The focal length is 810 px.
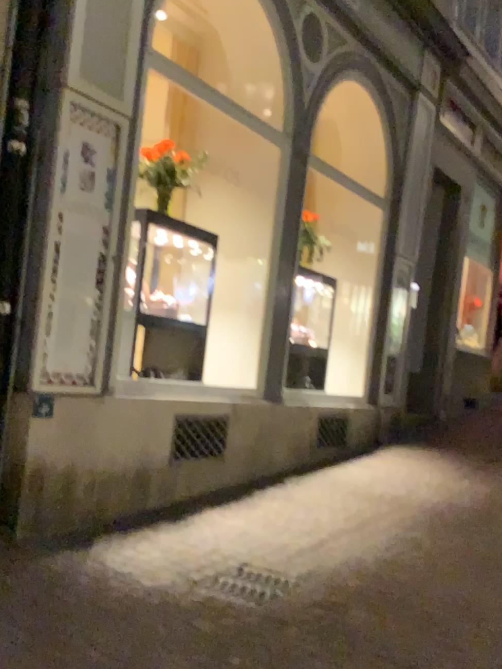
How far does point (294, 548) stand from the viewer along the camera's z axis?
442cm

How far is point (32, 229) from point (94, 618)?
2.09 meters

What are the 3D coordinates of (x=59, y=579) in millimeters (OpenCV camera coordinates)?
(-822, 1052, 3474)

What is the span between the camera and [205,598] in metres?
3.49

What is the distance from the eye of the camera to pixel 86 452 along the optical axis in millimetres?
4656

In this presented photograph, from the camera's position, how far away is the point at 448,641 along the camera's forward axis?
3277 mm

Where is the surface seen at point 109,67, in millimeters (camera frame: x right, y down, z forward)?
(-777, -1467, 4527)

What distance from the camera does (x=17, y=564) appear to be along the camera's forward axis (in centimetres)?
361

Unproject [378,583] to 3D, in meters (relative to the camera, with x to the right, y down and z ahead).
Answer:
(0.62, 1.21, 3.92)

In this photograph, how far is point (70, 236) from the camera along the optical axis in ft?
14.9

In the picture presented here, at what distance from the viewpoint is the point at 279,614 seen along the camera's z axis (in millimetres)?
3382

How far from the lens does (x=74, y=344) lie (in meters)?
4.59

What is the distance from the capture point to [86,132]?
454cm
